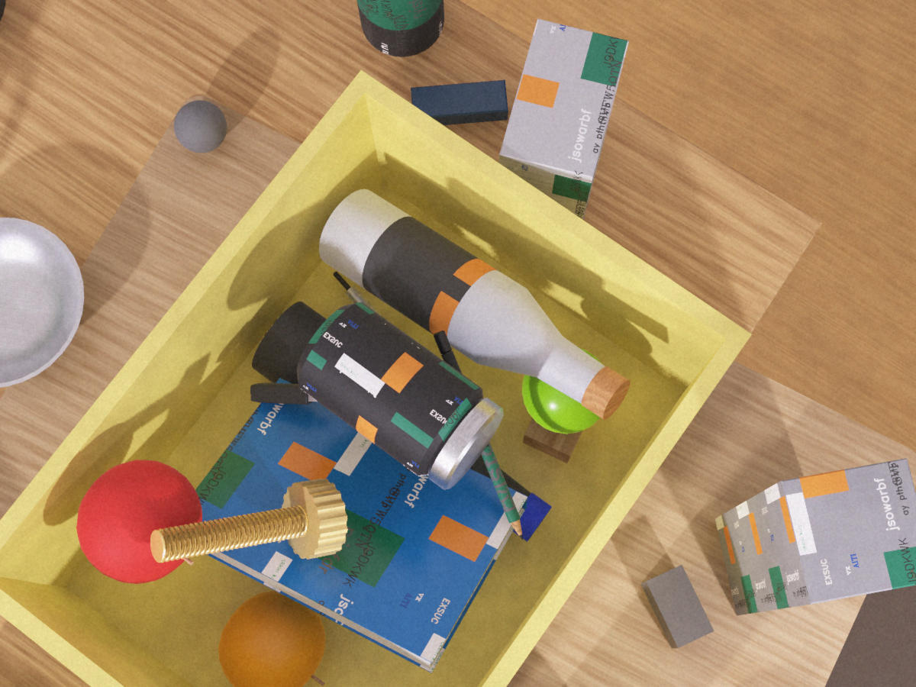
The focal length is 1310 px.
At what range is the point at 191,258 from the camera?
1.00 metres

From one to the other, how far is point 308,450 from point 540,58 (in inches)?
11.84

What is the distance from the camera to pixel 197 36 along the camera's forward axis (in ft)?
3.42

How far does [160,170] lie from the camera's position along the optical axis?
101.5 centimetres

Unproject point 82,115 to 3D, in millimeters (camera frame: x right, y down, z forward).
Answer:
(-294, -178, 1028)

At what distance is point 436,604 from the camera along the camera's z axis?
82.0 centimetres

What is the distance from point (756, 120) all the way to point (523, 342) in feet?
4.16

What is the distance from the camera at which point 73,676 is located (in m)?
0.93

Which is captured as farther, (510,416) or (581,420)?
(510,416)

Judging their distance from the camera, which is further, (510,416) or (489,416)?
(510,416)

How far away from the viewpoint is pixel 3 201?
101.3 cm

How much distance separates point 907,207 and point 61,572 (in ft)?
4.80

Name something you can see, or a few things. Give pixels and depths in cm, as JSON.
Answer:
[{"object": "bottle", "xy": [460, 299], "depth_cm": 85.8}, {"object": "block", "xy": [677, 607], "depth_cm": 90.3}]

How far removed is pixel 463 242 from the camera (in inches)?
39.19

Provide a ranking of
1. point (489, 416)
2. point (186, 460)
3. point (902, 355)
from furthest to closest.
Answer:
point (902, 355)
point (186, 460)
point (489, 416)

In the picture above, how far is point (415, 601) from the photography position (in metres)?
0.82

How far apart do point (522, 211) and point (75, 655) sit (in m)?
0.38

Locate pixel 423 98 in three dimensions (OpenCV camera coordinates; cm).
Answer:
(-2.7, -18.7, 100.7)
